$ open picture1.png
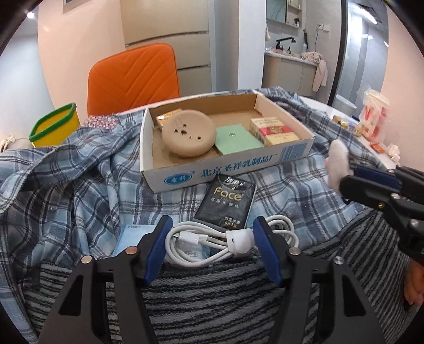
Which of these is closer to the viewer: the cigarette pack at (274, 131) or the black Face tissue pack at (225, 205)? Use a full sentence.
Of the cigarette pack at (274, 131) and the black Face tissue pack at (225, 205), the one in front from the camera's view is the black Face tissue pack.
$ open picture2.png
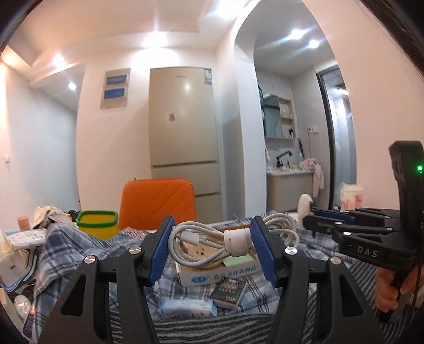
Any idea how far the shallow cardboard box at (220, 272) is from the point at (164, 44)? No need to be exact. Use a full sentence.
The distance separating the shallow cardboard box at (220, 272) and the point at (164, 44) is roughly 228 centimetres.
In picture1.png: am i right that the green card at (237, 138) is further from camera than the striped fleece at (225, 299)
yes
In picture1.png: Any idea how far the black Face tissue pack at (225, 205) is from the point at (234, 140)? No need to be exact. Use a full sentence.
The distance of the black Face tissue pack at (225, 205) from the point at (234, 140) is about 13 centimetres.
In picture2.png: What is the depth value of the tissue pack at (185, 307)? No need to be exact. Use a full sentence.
The distance from the camera to the tissue pack at (185, 307) is 17 centimetres.
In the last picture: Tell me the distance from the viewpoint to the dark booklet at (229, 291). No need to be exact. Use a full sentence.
Looking through the camera, the dark booklet at (229, 291) is about 22 centimetres away.
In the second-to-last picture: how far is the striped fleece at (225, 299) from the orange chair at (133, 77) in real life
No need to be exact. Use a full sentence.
The estimated distance from the striped fleece at (225, 299) to the orange chair at (133, 77) is 57 centimetres.
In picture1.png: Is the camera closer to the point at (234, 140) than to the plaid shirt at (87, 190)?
no
